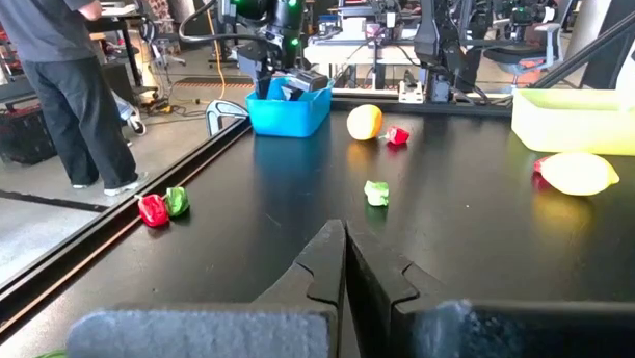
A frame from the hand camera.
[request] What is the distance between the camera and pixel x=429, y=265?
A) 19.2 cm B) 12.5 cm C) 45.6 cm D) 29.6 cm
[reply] D)
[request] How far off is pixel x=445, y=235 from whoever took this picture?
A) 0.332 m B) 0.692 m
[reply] A)
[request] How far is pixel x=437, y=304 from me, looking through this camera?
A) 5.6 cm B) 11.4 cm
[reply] A)
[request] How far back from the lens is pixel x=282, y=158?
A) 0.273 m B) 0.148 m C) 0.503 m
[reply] C)
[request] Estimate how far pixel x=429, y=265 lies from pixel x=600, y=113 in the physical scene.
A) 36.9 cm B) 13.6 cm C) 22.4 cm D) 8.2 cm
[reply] A)
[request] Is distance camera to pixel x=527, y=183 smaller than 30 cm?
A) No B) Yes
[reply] A)
